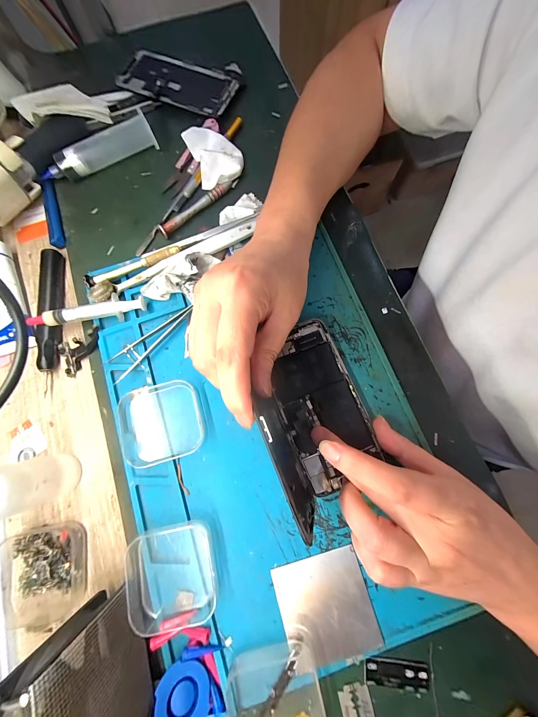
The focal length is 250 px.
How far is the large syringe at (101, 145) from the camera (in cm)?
27.4
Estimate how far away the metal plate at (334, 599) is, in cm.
18.8
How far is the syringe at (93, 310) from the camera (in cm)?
23.5
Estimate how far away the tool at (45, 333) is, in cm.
24.1
